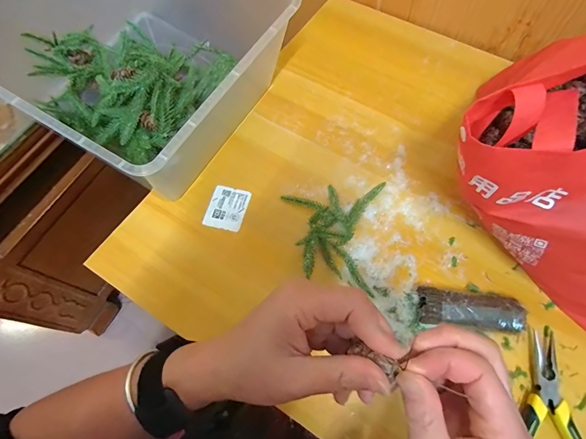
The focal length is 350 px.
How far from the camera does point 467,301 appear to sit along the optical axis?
366 millimetres

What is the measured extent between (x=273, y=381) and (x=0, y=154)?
1.666 feet

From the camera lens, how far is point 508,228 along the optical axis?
32.9 centimetres

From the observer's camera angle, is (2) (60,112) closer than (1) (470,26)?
Yes

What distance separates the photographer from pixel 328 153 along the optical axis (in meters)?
0.484

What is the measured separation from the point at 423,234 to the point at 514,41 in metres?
0.364

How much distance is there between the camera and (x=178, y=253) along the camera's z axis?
0.437 meters

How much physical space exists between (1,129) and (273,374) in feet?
1.753

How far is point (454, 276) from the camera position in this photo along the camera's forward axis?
1.326 feet

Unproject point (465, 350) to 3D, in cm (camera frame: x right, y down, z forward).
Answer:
(9.3, 7.0, 18.3)

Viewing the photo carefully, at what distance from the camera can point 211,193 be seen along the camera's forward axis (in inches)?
18.37

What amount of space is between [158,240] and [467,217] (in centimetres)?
38.9

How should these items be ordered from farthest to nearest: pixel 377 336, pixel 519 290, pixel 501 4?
pixel 501 4, pixel 519 290, pixel 377 336

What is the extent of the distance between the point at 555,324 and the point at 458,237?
0.449ft

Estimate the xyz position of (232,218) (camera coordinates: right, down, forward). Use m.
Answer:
(-0.077, -0.001, 0.451)

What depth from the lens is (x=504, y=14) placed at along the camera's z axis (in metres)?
0.507

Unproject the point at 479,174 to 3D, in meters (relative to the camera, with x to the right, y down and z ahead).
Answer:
(0.154, -0.037, 0.280)

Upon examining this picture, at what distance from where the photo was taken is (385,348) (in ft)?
0.605

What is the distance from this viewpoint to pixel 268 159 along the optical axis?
48.5 centimetres

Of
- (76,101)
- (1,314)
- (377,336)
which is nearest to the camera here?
(377,336)

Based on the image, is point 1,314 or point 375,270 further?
point 1,314

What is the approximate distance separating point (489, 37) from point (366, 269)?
44.1cm
